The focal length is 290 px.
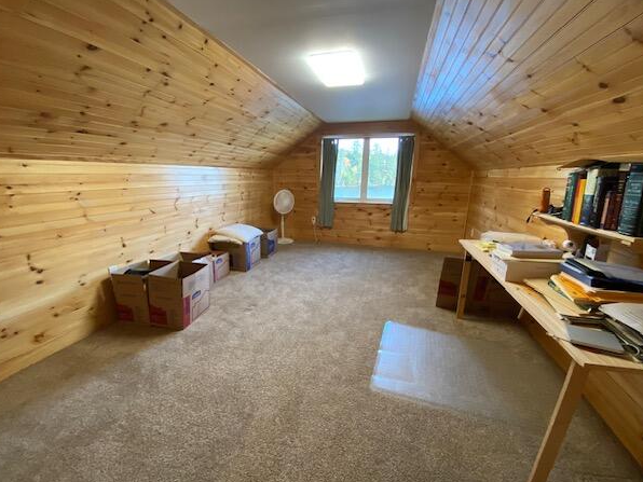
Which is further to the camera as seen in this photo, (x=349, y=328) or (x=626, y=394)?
(x=349, y=328)

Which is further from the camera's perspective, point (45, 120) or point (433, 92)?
point (433, 92)

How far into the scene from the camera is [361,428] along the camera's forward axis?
4.86 feet

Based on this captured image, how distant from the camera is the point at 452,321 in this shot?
2639 mm

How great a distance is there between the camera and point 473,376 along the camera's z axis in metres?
1.92

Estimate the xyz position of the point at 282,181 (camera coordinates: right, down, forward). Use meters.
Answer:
(-0.75, -1.11, 5.50)

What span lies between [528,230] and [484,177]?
5.14 ft

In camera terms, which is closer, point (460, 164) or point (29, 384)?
point (29, 384)

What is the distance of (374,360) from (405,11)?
214 centimetres

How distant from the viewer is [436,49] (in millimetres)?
1973

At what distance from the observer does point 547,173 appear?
2578 millimetres

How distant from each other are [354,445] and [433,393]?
25.0 inches

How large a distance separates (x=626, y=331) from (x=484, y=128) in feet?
7.45

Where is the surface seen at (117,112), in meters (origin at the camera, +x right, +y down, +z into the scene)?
(-1.35, -0.84, 1.90)

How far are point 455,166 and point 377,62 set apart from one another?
2.99 metres

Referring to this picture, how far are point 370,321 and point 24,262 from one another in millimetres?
2527

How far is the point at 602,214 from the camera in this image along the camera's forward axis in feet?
5.06

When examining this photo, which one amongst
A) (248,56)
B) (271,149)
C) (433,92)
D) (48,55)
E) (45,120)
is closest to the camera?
(48,55)

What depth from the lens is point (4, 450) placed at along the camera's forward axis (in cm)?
129

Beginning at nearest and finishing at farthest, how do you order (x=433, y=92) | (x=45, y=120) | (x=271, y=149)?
(x=45, y=120), (x=433, y=92), (x=271, y=149)

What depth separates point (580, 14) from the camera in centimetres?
109

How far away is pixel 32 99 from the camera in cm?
147

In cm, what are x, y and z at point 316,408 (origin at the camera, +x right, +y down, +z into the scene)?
(-3, 93, 160)
